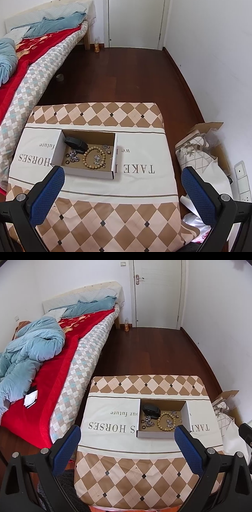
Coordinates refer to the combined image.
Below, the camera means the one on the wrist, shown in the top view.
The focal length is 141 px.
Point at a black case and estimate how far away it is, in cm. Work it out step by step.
Location: (75, 143)
Edge pixels: (65, 137), (86, 151)
Size in the image = √((86 − 65)² + (151 − 137)²) = 25 px
True size ≈ 7.8 cm
Distance = focal length × true size ÷ size in the image = 141 × 7.8 ÷ 25 = 44.0 cm
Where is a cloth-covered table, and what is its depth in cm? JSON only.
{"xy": [101, 211], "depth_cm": 33.8}
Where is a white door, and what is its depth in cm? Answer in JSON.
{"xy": [135, 8], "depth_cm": 145.7}
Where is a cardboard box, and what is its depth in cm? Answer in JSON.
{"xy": [87, 172], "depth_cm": 36.1}
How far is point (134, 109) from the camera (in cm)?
56.8
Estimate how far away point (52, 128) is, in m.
0.501
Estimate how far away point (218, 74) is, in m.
0.785
